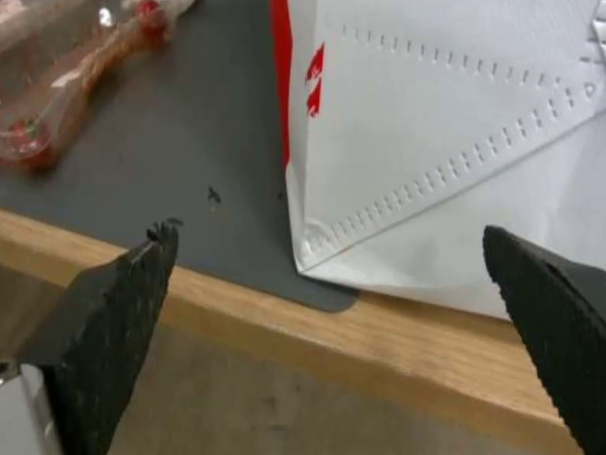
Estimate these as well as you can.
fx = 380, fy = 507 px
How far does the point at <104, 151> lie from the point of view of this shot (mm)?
approx. 261 millimeters
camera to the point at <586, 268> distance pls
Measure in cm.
approx. 9.4 centimeters
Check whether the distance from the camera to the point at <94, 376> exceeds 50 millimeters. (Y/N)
Y
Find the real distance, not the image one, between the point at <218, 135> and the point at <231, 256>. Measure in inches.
approx. 3.7 inches
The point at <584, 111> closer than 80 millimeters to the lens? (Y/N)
N
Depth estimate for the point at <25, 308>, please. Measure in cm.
approx. 107.5 centimeters
